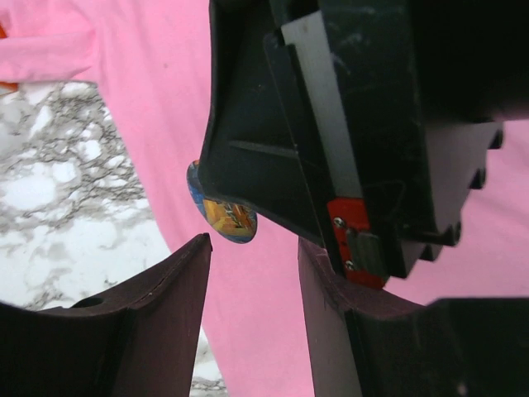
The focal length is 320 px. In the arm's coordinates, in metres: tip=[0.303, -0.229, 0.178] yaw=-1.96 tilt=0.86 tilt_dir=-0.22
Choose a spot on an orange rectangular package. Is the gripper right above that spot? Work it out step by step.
Orange rectangular package: at (6, 87)
Where the gripper would land: (252, 243)
Offset right in the picture ≈ -0.317 m
Offset up in the picture ≈ 0.139 m
Picture right, in the arm's axes = (cos(yaw), sin(yaw)) = (cos(-1.96), sin(-1.96)) = (-0.379, -0.925)
Picture up, in the arm's axes = (-sin(yaw), cos(yaw)) = (0.925, -0.379)
Move = offset right · picture right + offset up · picture up = -0.317 · (-0.379, -0.925) + 0.139 · (0.925, -0.379) = (0.249, 0.241) m
Target = tip + move = (0.303, -0.229) + (0.249, 0.241) = (0.552, 0.012) m
Distance to move = √(0.249² + 0.241²) = 0.347 m
Lined up (within 0.02 m)? 0.347 ≥ 0.02, so no
